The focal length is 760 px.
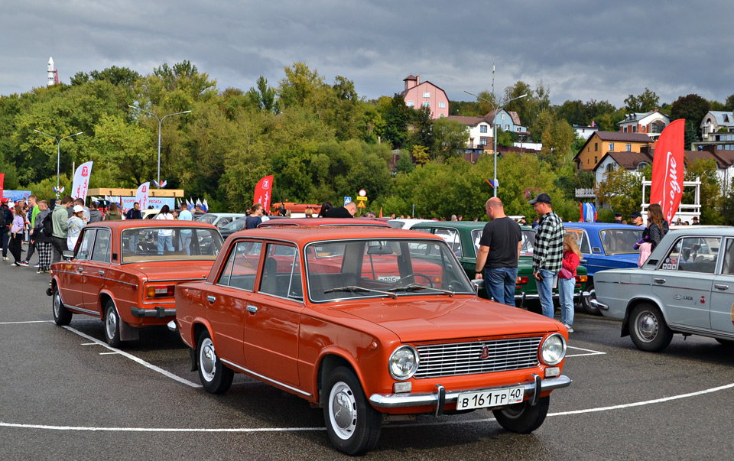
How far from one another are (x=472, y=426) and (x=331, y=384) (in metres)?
1.56

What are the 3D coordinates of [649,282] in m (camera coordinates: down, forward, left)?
(0.70, 10.17, -3.81)

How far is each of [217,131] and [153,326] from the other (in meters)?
67.3

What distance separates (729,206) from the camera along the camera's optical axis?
5894 centimetres

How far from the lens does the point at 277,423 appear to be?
6.58 metres

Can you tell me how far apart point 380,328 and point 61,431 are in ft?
9.67

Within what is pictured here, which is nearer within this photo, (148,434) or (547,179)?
(148,434)

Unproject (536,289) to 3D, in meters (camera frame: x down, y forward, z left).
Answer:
(0.98, 12.58, -2.82)

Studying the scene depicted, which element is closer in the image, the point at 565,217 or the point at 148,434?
the point at 148,434

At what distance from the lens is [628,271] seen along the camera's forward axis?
10.5 meters

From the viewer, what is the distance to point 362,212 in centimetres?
4908

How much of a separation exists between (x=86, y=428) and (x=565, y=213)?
4828cm

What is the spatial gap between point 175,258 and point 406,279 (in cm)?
529

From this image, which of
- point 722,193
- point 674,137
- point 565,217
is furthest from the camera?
point 722,193

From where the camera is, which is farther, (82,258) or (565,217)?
(565,217)

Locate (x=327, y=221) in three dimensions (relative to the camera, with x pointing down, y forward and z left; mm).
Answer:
(-130, 10900, 560)

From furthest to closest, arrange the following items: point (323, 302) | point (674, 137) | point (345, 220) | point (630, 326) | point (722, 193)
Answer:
point (722, 193) → point (674, 137) → point (345, 220) → point (630, 326) → point (323, 302)

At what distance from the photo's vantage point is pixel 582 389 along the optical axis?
25.7 feet

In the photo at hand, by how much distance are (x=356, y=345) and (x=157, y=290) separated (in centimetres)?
498

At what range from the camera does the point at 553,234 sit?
10.5m

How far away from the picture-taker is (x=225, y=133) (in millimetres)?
74373

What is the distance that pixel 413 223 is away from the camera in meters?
15.7

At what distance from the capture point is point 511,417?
20.4 feet
